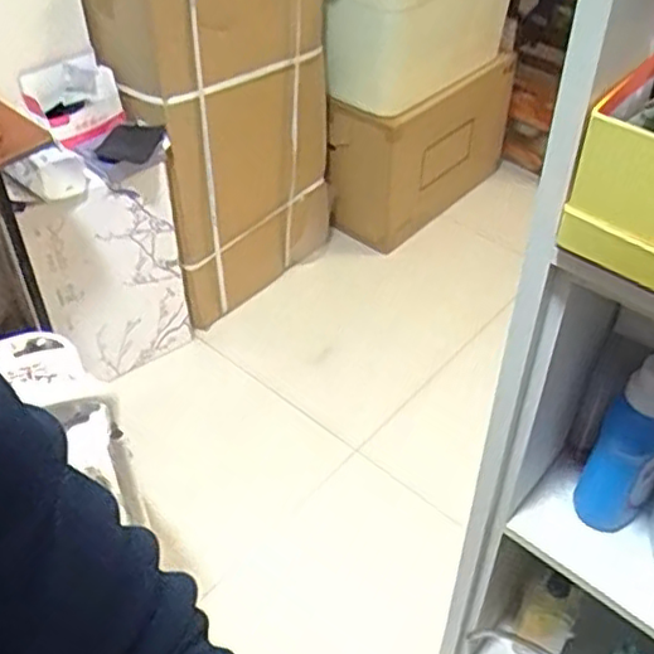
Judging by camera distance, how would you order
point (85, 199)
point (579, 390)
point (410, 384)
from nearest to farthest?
point (579, 390) < point (85, 199) < point (410, 384)

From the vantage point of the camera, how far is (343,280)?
190.4 cm

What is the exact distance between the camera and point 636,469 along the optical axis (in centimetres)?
75.3

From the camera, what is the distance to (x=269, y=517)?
5.515 feet

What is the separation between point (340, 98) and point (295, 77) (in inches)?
5.86

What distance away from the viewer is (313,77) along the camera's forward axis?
1.597m

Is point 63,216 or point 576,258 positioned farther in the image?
point 63,216

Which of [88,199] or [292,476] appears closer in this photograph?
[88,199]

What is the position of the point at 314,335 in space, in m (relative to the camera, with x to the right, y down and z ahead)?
(-0.032, 0.021, 1.906)

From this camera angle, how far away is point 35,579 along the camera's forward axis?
265mm

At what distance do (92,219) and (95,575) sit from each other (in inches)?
45.19

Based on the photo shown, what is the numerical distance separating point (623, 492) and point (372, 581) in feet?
2.926

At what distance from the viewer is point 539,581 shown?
1016 millimetres

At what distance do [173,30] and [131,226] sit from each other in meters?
0.357

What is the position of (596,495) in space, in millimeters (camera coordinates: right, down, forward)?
(290, 181, 813)

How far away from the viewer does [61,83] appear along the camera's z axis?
4.216 feet

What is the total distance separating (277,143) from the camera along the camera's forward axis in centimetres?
164.6

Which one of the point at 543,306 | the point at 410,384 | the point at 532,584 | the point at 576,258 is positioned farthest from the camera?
the point at 410,384

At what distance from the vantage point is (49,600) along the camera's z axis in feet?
0.881

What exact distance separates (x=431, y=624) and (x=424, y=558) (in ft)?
0.445

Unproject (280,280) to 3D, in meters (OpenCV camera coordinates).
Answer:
(-0.119, -0.120, 1.914)

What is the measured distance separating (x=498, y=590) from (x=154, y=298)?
85.5 centimetres

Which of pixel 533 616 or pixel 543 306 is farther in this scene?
pixel 533 616
